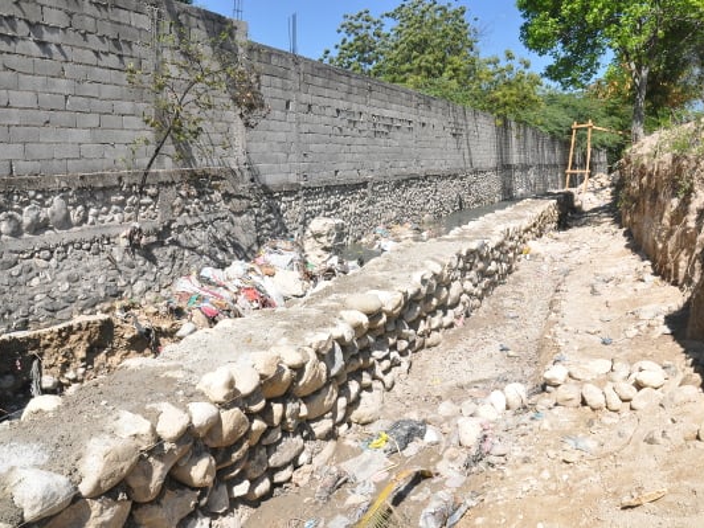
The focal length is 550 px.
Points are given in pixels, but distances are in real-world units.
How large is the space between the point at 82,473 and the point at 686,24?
17119 millimetres

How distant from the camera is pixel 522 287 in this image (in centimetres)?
821

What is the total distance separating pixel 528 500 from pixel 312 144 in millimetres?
7734

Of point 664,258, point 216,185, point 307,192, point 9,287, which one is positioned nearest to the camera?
point 9,287

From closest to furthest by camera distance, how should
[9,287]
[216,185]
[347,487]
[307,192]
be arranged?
[347,487]
[9,287]
[216,185]
[307,192]

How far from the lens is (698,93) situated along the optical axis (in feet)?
59.8

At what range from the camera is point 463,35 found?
31.6 metres

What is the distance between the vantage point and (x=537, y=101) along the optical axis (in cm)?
2705

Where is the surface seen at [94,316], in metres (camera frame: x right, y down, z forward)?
(-2.57, 0.53, 5.48)

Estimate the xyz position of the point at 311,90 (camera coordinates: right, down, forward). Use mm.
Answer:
(-703, -3017, 9570)

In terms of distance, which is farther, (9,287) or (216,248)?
(216,248)

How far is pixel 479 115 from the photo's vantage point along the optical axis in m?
18.0

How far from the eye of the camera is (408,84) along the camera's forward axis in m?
26.0

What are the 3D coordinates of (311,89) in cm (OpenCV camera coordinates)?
(-70, -304, 957)

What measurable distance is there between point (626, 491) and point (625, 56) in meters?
14.8

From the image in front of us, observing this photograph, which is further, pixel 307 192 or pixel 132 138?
pixel 307 192

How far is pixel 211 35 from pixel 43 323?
432 cm

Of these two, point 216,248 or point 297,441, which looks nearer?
point 297,441

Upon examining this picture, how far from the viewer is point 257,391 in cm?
301

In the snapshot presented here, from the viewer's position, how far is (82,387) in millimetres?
2758

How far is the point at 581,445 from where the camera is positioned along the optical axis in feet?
11.1

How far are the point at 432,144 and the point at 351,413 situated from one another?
11.9 m

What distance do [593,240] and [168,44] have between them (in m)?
8.24
